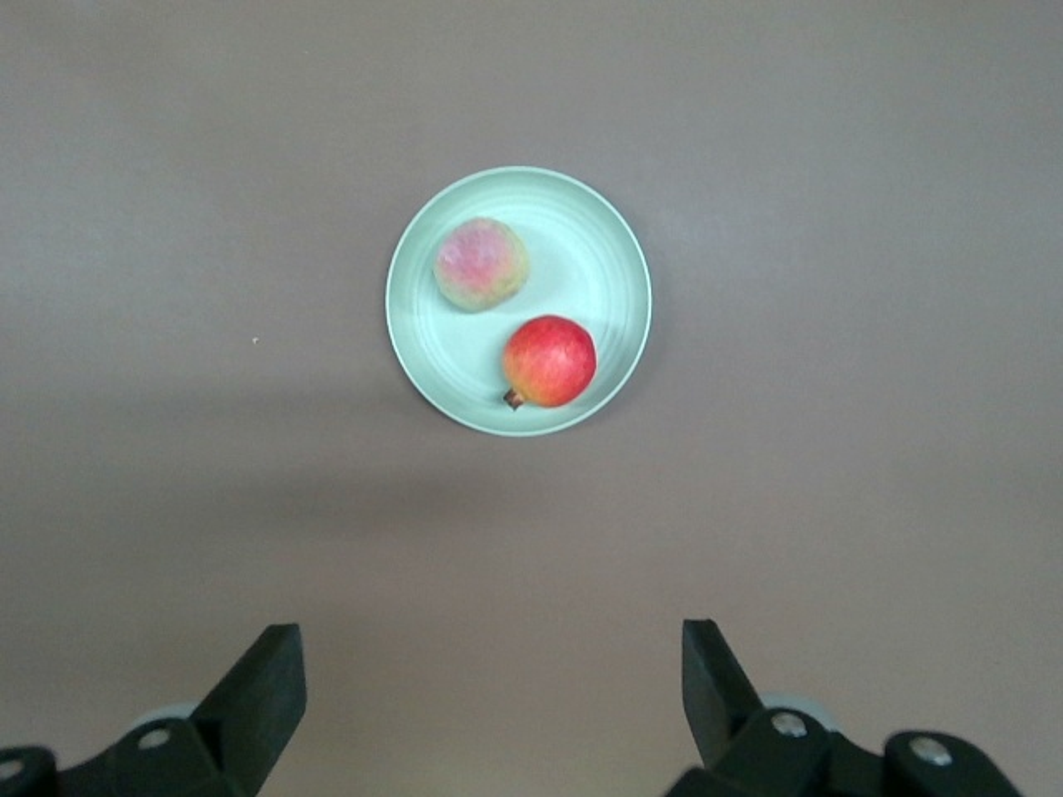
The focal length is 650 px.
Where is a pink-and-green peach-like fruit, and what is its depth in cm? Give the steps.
Location: (482, 261)
Endpoints: (448, 298), (513, 232)
Size in pixels = sqrt((513 - 448)^2 + (298 - 232)^2) = 93 px
Actual size: about 7.4 cm
Depth = focal length * actual size / size in pixels = 650 * 7.4 / 93 = 51.7 cm
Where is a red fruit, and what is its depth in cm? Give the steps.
Location: (548, 357)
Endpoints: (504, 364), (595, 357)
Size in pixels = sqrt((595 - 504)^2 + (364 - 357)^2) = 91 px
Actual size: about 7.3 cm
Depth = focal length * actual size / size in pixels = 650 * 7.3 / 91 = 52.1 cm
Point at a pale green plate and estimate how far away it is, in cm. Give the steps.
Location: (588, 278)
Endpoints: (518, 168), (518, 435)
Size in pixels = 435 - 168 = 267 px
Actual size: about 22.8 cm
Depth = focal length * actual size / size in pixels = 650 * 22.8 / 267 = 55.5 cm
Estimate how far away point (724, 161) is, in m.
0.55
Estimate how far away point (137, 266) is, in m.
0.56
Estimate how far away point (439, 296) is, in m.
0.56
